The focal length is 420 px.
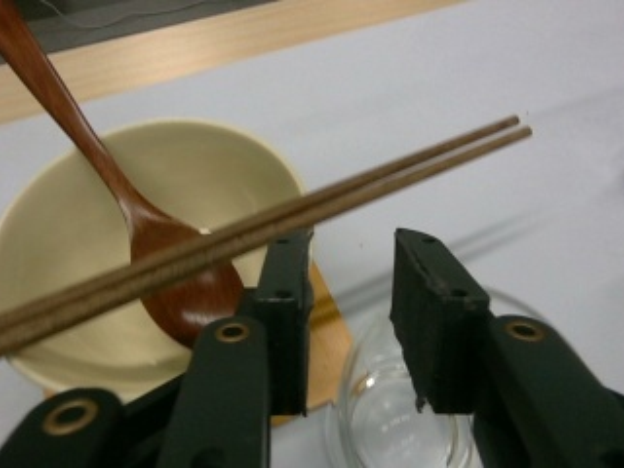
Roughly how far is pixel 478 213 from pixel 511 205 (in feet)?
0.072

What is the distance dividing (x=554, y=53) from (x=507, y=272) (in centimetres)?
20.7

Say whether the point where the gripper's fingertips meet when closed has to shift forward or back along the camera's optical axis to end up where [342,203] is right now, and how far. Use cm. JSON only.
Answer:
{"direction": "forward", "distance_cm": 4.6}

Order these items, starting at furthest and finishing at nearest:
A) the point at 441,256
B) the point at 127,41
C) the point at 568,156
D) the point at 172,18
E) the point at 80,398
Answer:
the point at 172,18 → the point at 127,41 → the point at 568,156 → the point at 441,256 → the point at 80,398

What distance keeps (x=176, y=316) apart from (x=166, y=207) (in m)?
0.060

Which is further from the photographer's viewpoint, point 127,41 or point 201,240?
point 127,41

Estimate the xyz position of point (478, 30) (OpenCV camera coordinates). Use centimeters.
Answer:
(13.6, -16.6, 34.2)

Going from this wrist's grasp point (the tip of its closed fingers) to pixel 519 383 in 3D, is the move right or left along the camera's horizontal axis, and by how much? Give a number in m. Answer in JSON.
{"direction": "right", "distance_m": 0.017}

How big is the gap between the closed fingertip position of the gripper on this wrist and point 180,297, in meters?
0.099

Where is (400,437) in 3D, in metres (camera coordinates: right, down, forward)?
(0.039, 0.090, 0.186)

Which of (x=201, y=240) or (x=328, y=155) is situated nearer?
(x=201, y=240)

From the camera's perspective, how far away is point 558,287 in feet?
0.733

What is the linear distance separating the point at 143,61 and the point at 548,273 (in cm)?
33.8

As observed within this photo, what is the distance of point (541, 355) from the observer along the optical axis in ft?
0.202

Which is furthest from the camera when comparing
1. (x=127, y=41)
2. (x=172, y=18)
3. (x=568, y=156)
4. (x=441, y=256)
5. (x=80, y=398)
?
(x=172, y=18)

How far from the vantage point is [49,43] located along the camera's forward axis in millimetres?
1401

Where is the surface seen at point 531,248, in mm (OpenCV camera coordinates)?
(123, 8, 235)

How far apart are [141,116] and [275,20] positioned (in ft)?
0.547

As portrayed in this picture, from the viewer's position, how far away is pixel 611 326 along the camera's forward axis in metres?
0.212

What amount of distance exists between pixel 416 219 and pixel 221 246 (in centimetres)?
13.5

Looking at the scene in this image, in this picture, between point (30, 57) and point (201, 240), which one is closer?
point (201, 240)

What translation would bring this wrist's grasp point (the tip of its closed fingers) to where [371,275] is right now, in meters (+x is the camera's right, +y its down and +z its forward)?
(0.021, 0.015, 0.113)

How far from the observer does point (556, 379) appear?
0.186ft

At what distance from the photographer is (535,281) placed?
22.5 centimetres

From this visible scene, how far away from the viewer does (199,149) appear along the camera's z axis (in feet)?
0.647

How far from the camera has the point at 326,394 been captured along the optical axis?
7.54 inches

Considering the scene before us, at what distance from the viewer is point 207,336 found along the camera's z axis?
0.070 m
